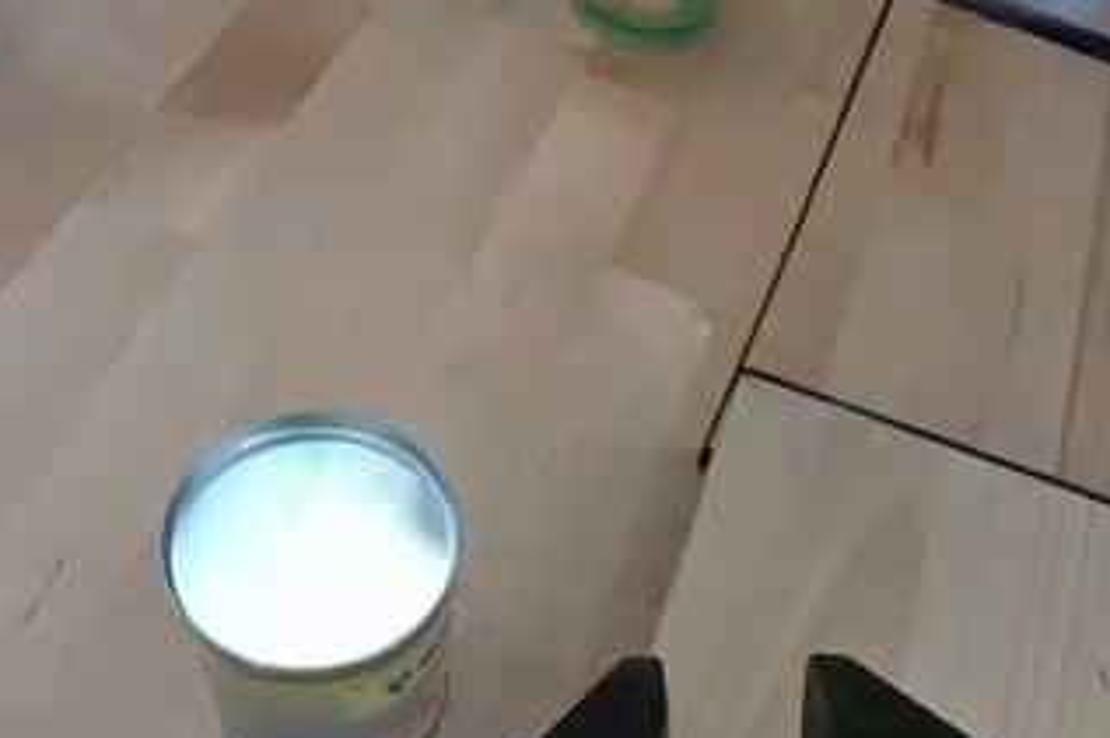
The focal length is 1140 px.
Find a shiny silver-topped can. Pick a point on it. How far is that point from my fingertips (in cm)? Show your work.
Where the fingertips would meet: at (728, 699), depth ≈ 11.0 cm
Shiny silver-topped can: at (313, 526), depth ≈ 26.2 cm
Ahead = object depth - fingertip depth = 26.2 - 11.0 = 15.2 cm
Right of the fingertips ≈ -8.2 cm
Down from the fingertips ≈ -1.3 cm
Total distance = √(ahead² + right² + down²) = √(15.2² + (-8.2)² + (-1.3)²) = 17.3 cm
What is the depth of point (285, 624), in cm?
24.9
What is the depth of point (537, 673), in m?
0.356
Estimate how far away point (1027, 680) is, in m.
0.332
